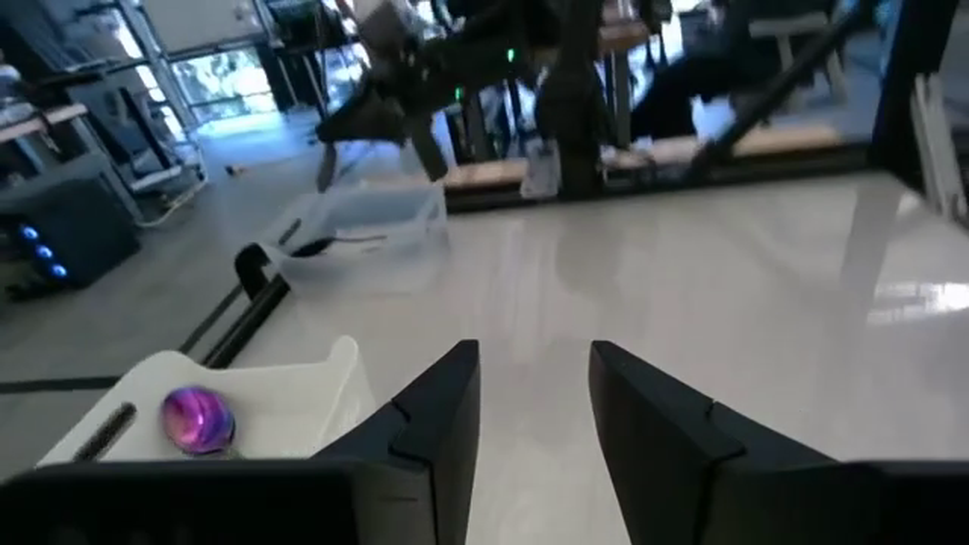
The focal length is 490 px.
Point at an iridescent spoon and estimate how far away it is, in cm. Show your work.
Position in the image: (197, 414)
Opposite edges: (162, 422), (233, 422)
Size in the image = 233 - 162 = 71 px
True size: about 5.4 cm
Depth = focal length * true size / size in the image = 490 * 5.4 / 71 = 37.3 cm
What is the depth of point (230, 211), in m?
3.401
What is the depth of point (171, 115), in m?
4.012
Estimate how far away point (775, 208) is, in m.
0.551
